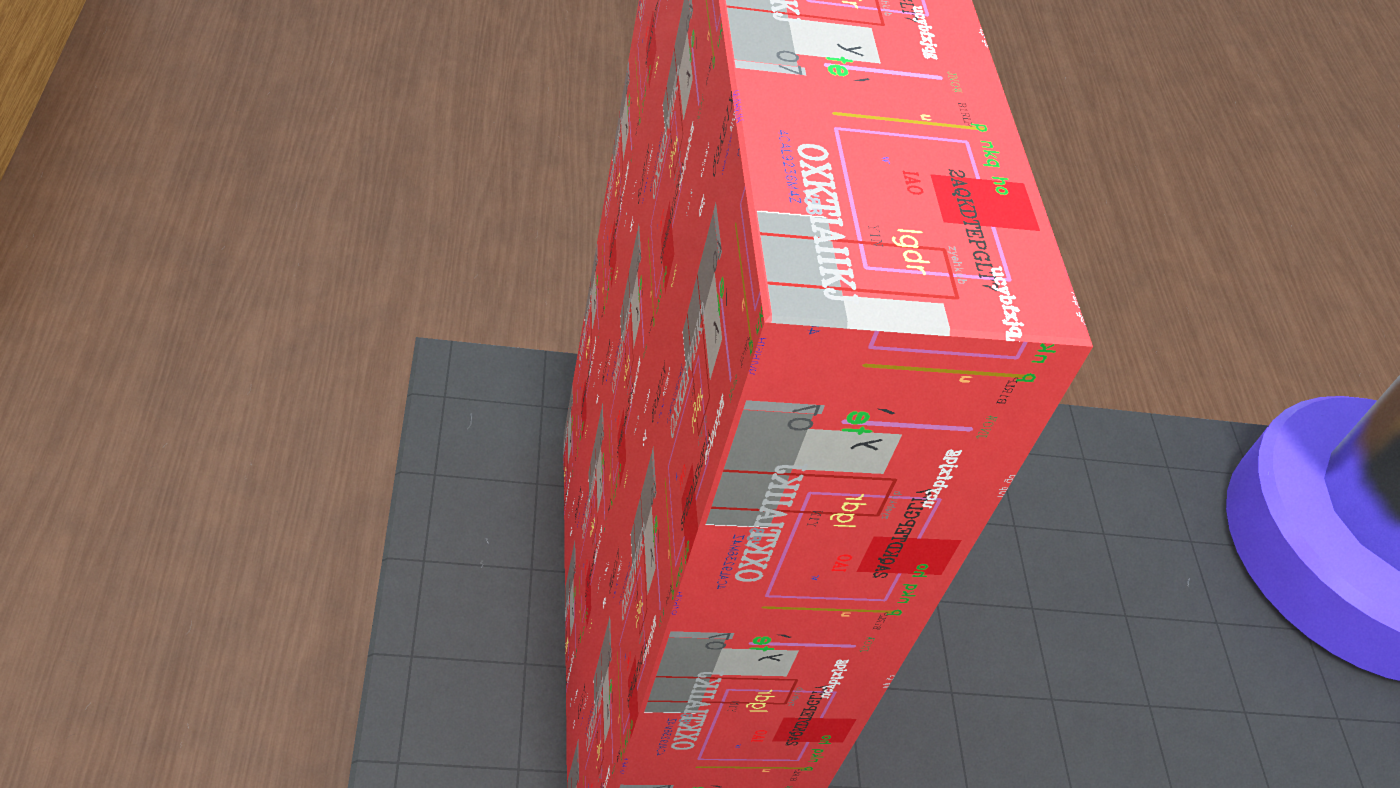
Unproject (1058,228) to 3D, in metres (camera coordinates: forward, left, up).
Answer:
(2.159, -0.577, 0.266)

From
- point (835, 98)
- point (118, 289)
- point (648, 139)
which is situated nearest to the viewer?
point (835, 98)

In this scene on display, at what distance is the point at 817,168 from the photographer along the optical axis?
22.6cm

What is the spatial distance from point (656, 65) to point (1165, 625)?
0.316m

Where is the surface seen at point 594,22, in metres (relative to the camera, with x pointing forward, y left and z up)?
(2.289, 0.180, 0.634)

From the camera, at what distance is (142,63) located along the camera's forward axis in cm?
201.0

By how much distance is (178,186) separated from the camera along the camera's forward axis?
1859 millimetres

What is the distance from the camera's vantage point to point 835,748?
31.7cm

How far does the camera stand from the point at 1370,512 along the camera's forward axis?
50.9 centimetres

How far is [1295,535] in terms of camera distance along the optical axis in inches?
20.25

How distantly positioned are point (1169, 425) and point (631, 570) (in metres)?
0.350

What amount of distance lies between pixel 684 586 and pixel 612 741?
9.4 centimetres

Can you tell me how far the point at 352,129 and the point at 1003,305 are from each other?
6.281ft

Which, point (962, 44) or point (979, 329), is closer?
point (979, 329)

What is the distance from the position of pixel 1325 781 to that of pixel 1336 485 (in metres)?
0.114

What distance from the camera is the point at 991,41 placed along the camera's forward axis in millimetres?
2479

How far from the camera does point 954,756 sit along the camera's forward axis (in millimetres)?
464

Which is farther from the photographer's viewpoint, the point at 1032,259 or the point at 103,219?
the point at 103,219

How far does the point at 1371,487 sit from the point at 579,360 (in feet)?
0.989

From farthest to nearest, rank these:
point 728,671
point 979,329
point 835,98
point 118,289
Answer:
point 118,289 → point 728,671 → point 835,98 → point 979,329

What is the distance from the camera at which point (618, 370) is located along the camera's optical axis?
36.8 cm

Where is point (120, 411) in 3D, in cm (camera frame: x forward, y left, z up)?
(160.2, 69.2, -2.1)

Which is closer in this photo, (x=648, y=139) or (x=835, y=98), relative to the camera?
(x=835, y=98)
